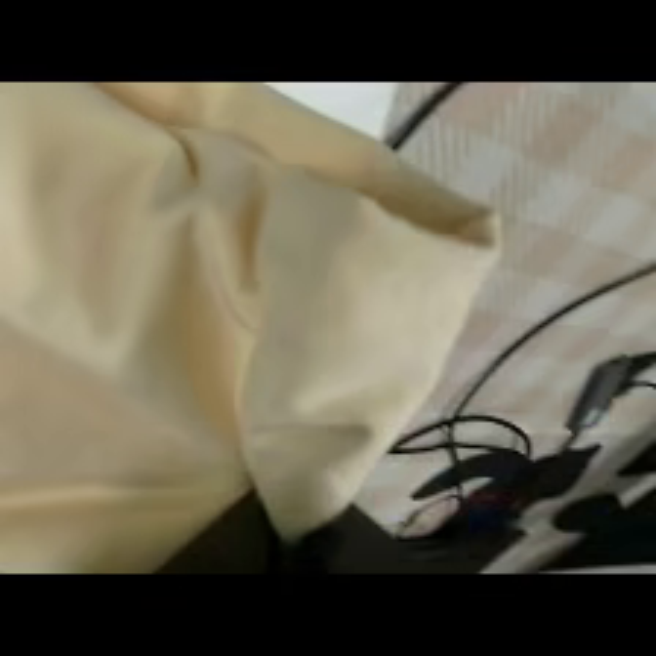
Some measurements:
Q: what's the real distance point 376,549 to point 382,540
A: 0.1 inches
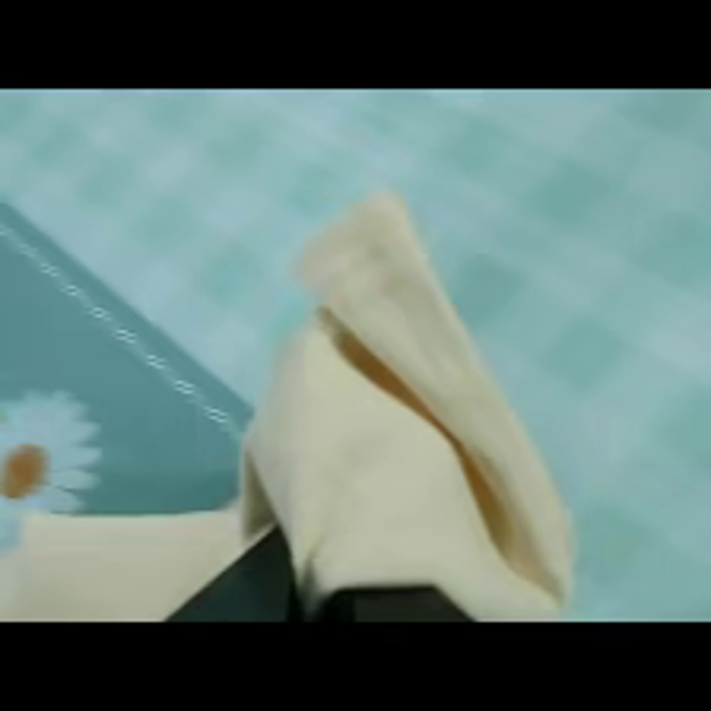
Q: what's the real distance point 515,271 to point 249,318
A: 7.0 inches
